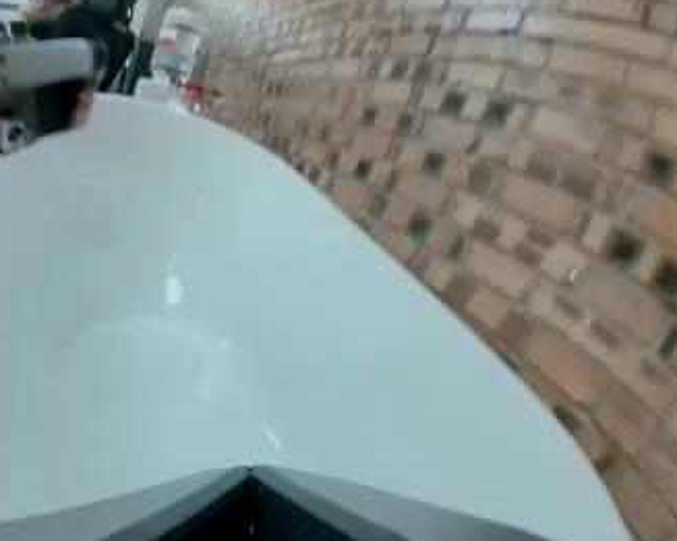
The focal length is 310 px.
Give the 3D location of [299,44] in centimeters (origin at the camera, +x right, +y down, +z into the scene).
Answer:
(-9.2, -78.2, 98.5)

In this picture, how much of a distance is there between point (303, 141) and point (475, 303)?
0.668 metres

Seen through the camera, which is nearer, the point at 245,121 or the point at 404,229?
the point at 404,229

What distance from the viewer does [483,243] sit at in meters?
0.535

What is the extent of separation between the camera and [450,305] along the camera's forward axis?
0.566 m

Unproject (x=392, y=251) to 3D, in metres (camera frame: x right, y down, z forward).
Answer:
(0.111, -0.039, 0.666)

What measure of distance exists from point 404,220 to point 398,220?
1.6cm

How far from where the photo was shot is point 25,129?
6.84 inches

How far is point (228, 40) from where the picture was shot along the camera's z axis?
1488mm

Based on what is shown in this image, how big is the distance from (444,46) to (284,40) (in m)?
0.725

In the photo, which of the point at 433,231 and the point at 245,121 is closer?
the point at 433,231

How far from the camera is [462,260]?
55.9 centimetres

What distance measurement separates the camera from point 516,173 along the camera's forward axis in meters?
0.503

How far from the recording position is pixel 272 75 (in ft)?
3.603

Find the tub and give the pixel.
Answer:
(119, 305)

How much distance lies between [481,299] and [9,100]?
0.646m

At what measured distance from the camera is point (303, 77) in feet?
3.140
